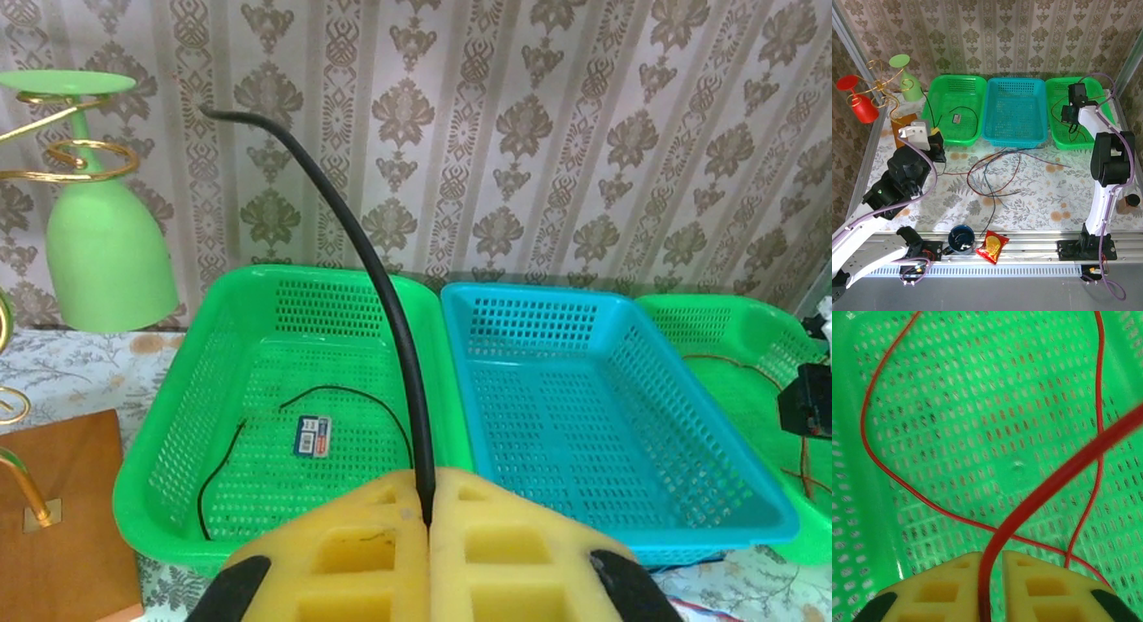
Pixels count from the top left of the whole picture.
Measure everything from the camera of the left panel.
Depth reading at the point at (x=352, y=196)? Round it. 23 inches
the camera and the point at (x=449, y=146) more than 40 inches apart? No
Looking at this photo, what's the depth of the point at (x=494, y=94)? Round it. 22 inches
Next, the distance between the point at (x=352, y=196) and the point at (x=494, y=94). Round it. 8 inches
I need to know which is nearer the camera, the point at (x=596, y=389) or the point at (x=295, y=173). The point at (x=295, y=173)
